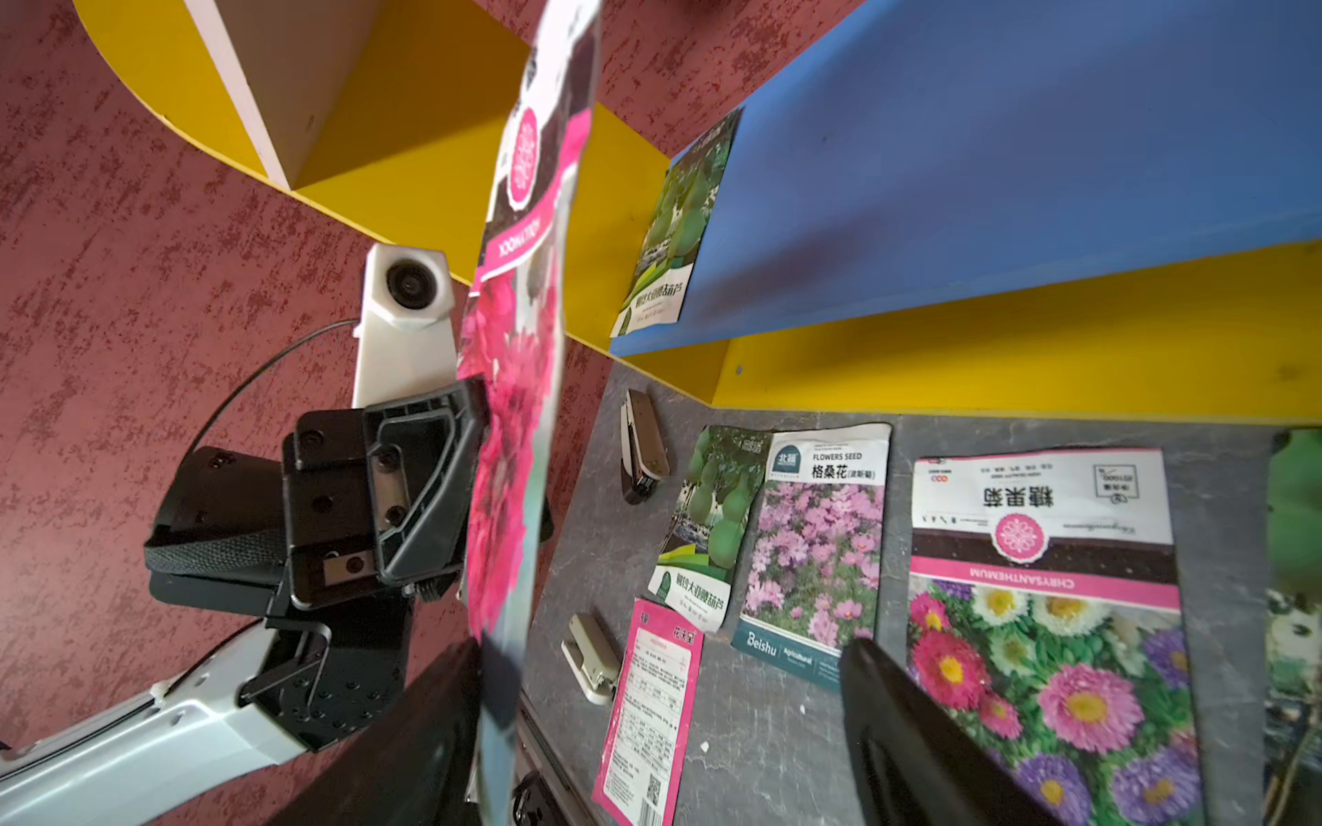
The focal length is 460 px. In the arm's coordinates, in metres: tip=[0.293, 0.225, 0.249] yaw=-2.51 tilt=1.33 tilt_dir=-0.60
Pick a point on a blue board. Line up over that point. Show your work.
Blue board: pixel (980, 147)
Spot straight below the gripper: (654, 668)
Offset right in the image ≈ 0.096 m
Offset up in the image ≈ 0.169 m
Image right, in the arm's axes = (cos(yaw), sin(yaw)) = (cos(-2.51), sin(-2.51)) = (-0.807, -0.590)
Image up, in the arm's axes = (-sin(yaw), cos(yaw)) = (0.590, -0.807)
Move = offset right × image right + offset up × image up = 0.096 × (-0.807, -0.590) + 0.169 × (0.590, -0.807) = (0.022, -0.193) m
Goal = tip + move = (0.293, 0.225) + (0.022, -0.193) = (0.315, 0.032) m
Length of the move = √(0.022² + (-0.193)²) = 0.194 m
Lined up to begin with (within 0.02 m)? 0.194 ≥ 0.02, so no
